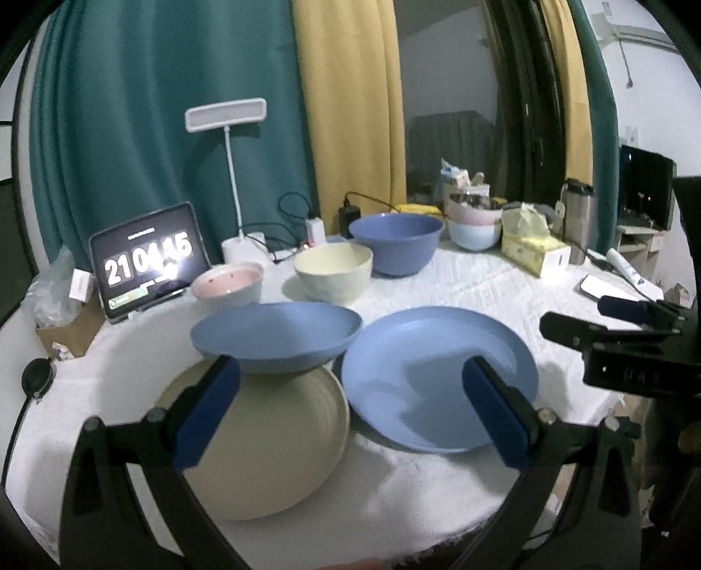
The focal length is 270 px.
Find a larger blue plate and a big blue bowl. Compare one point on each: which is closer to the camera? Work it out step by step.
Larger blue plate: pixel (438, 377), depth ≈ 24.7 cm
Big blue bowl: pixel (397, 244), depth ≈ 39.0 cm
Comparison: 24.7 < 39.0
Closer: larger blue plate
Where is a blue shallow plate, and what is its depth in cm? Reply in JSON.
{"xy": [276, 333], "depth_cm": 33.3}
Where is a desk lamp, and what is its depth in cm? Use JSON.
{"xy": [226, 114], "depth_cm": 38.2}
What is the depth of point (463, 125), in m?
1.015
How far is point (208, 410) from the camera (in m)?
0.078
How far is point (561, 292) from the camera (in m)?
0.343
